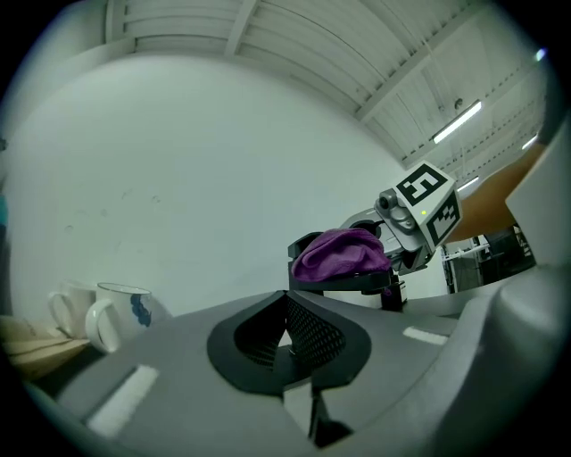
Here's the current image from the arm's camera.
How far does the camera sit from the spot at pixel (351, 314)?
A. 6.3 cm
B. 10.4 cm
A. 6.3 cm
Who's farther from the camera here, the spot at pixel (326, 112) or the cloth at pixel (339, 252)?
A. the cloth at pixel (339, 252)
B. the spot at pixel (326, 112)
B. the spot at pixel (326, 112)
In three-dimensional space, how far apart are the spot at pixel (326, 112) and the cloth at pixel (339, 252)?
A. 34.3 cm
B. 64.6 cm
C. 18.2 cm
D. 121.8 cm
D. 121.8 cm
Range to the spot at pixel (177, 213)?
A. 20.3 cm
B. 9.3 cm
A. 20.3 cm
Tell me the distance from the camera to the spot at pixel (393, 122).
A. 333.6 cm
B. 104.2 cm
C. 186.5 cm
C. 186.5 cm
